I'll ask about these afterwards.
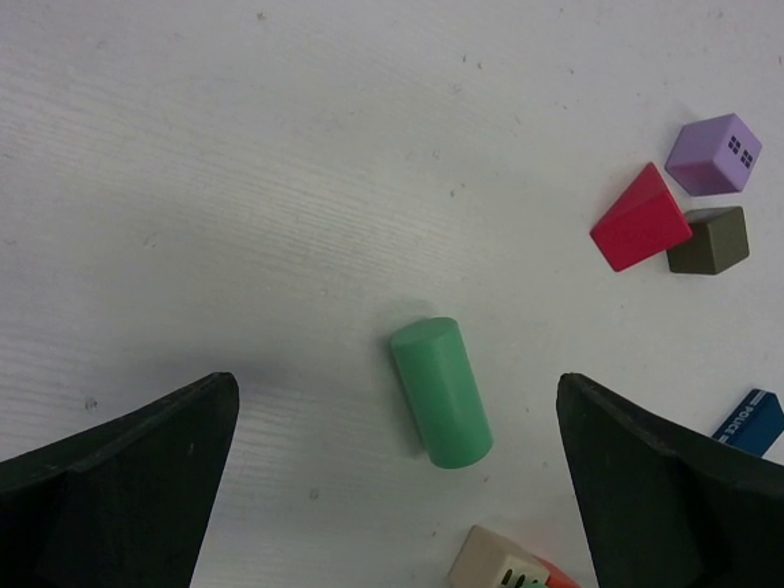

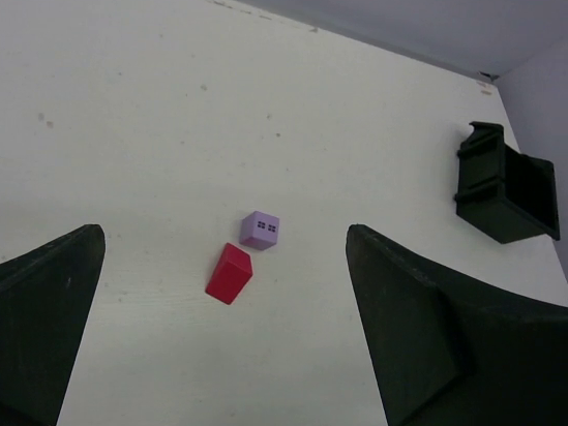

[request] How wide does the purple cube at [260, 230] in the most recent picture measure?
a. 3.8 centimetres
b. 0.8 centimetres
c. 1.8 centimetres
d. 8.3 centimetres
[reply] a
